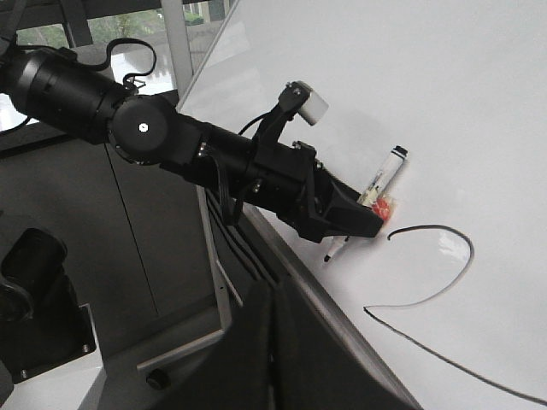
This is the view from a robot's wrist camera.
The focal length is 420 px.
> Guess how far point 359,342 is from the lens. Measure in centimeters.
approx. 38.6 centimeters
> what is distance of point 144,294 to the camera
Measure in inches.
approx. 46.3 inches
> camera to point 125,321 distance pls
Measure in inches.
approx. 47.6 inches
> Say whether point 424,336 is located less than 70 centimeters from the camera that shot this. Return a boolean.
true
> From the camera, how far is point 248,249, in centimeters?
approx. 73.5 centimeters
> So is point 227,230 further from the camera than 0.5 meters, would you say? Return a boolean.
true
